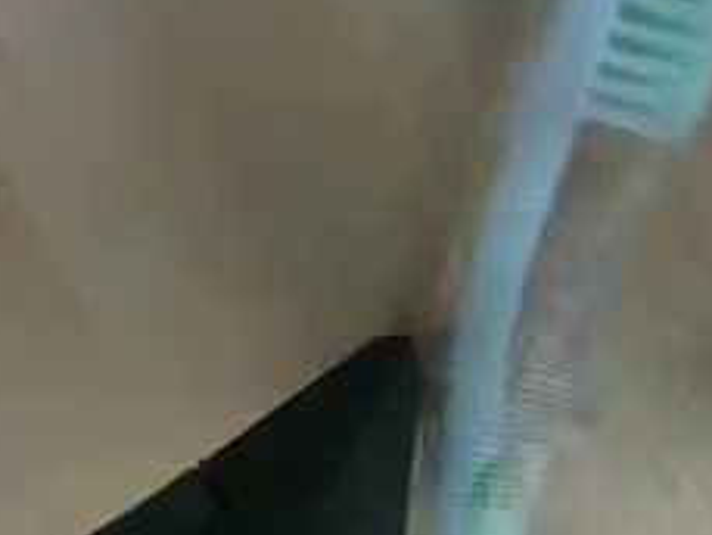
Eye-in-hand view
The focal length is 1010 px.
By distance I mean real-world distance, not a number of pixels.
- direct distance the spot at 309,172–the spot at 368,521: 38 mm
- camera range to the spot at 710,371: 110 mm
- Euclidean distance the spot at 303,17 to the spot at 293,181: 17 mm
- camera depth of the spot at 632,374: 111 mm
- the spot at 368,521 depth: 85 mm
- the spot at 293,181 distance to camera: 107 mm
